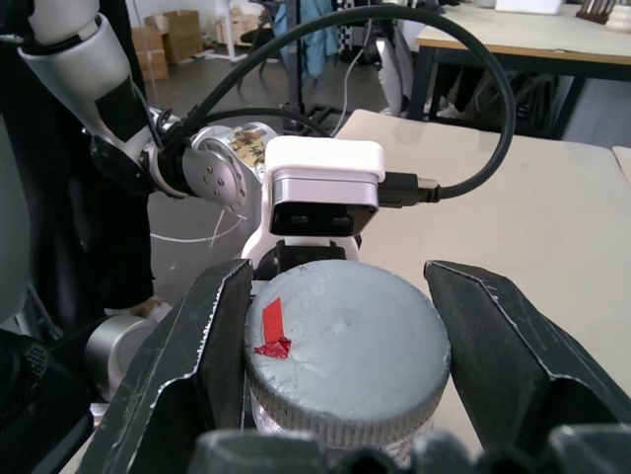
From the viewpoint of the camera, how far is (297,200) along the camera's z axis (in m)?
0.137

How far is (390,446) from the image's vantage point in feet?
0.231

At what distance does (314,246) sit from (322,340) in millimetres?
99

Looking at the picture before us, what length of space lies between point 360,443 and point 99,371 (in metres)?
0.382

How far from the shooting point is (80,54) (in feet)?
0.841

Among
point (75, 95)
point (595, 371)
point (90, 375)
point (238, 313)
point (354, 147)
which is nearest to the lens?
point (595, 371)

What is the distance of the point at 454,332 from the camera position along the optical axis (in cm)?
8.4

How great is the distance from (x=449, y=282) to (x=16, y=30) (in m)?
0.290

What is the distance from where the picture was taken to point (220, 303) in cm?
7.2

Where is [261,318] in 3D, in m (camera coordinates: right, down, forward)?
(-0.011, 0.018, 0.086)

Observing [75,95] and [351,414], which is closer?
[351,414]

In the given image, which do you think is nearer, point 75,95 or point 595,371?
point 595,371

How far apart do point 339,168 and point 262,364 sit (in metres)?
0.082

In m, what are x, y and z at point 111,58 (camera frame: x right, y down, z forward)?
(-0.144, -0.127, 0.277)

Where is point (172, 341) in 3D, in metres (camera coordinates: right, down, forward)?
(-0.023, 0.017, 0.064)

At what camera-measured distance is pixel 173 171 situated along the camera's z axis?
0.306m

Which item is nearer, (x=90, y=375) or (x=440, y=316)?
(x=440, y=316)

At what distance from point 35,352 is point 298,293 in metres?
0.336

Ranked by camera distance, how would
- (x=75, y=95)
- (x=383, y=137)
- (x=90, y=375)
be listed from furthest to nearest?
(x=383, y=137), (x=90, y=375), (x=75, y=95)

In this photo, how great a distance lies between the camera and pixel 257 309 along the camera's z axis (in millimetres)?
88

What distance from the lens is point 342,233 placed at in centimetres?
16.9

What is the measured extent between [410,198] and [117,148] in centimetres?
25.6

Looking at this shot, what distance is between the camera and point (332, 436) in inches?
2.75
